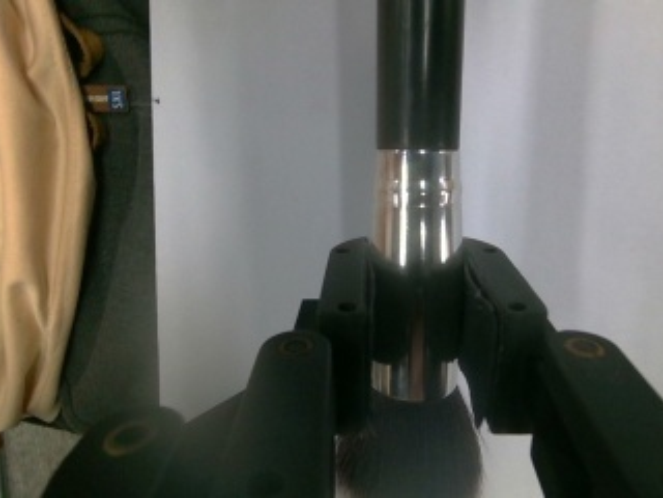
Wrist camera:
What's the as-the-crow-flies distance from the surface at 228,459 to the surface at 23,287?
=> About 9.2 in.
What's the as-the-crow-flies distance from the surface at 541,233 to the surface at 473,121?
=> About 1.9 in.
What's the as-the-crow-flies distance from the surface at 545,194 to the surface at 458,347?
=> About 3.6 in.
What's the z-distance of the surface at 23,287 from the camera?
=> About 9.3 in.
